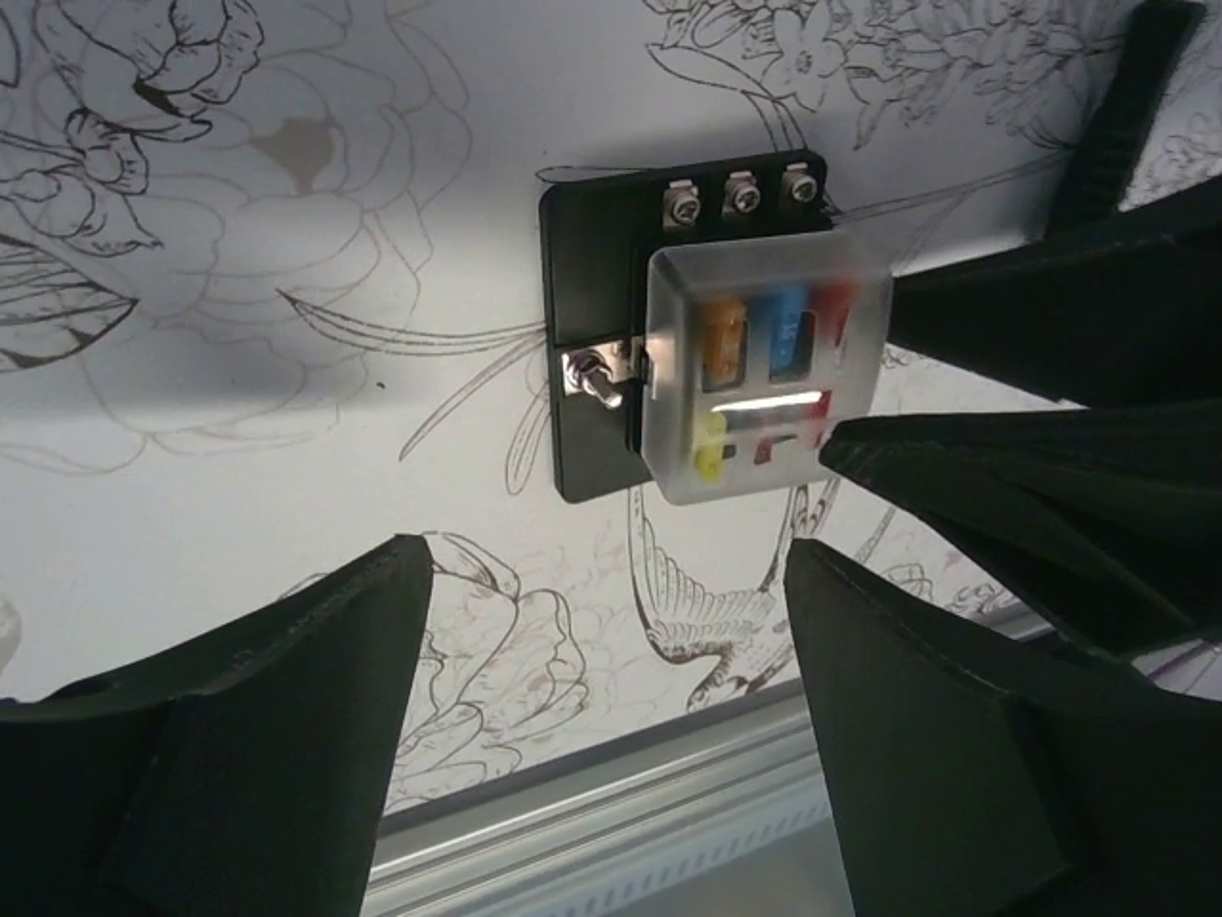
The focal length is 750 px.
measured depth of the translucent cover (inches): 6.4
object width the translucent cover (inches): 2.2
